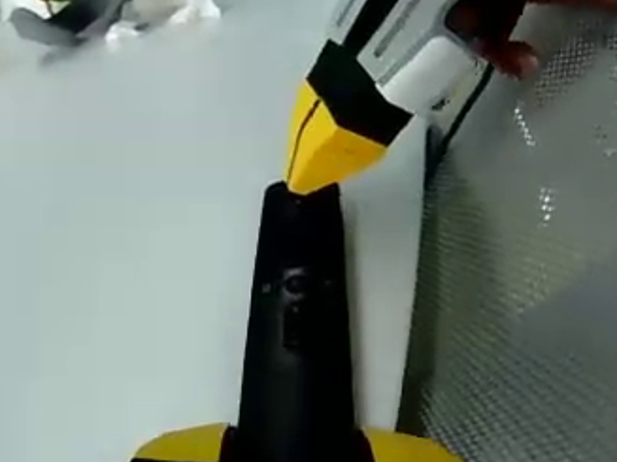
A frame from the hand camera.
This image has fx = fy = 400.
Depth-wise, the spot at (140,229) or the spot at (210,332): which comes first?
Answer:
the spot at (210,332)
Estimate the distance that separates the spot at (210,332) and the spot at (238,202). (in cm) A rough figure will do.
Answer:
8 cm
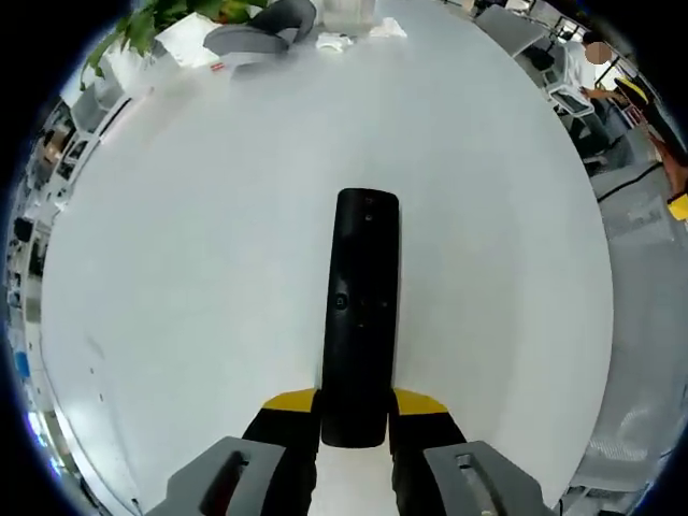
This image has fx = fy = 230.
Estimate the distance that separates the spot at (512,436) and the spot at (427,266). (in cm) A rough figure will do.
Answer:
16 cm
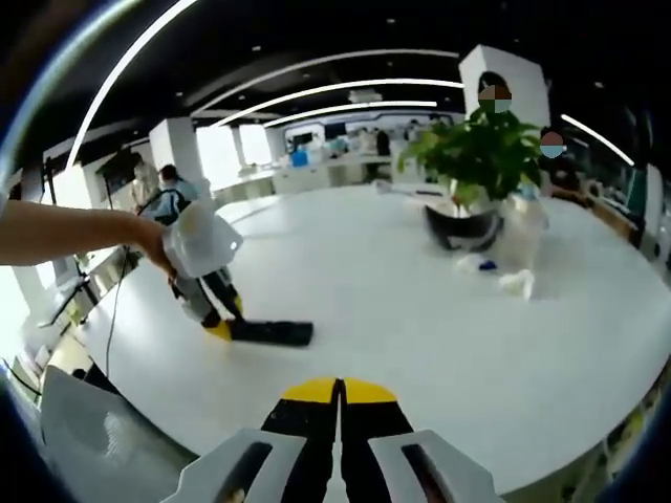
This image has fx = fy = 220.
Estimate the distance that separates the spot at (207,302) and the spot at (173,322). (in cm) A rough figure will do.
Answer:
19 cm
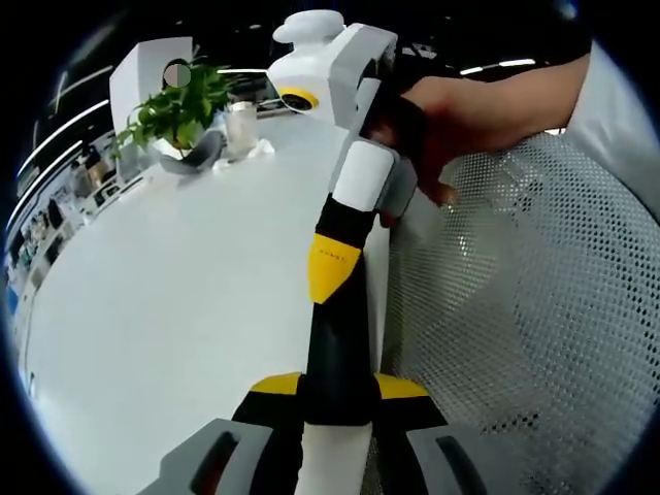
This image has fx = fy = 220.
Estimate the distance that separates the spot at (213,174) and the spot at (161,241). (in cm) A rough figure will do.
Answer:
23 cm
